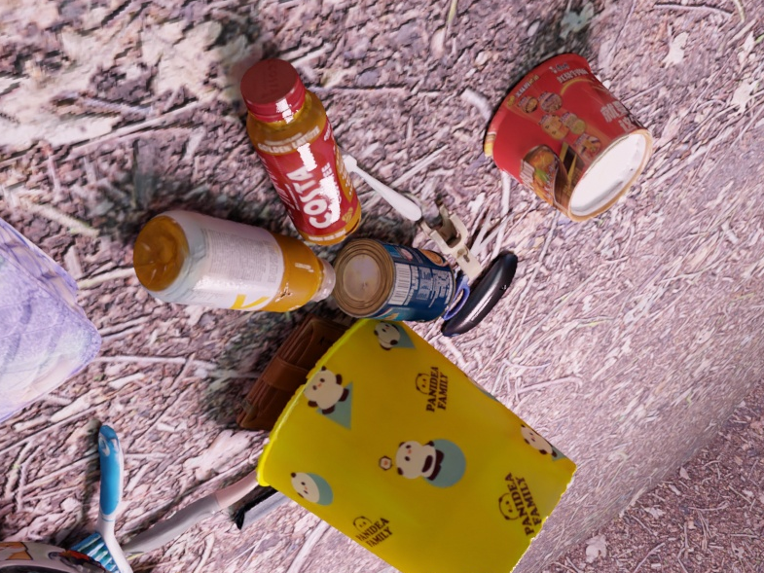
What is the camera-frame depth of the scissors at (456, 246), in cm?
101.1
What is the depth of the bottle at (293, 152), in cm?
66.1
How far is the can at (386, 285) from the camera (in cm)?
86.3
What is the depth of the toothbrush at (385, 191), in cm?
79.5
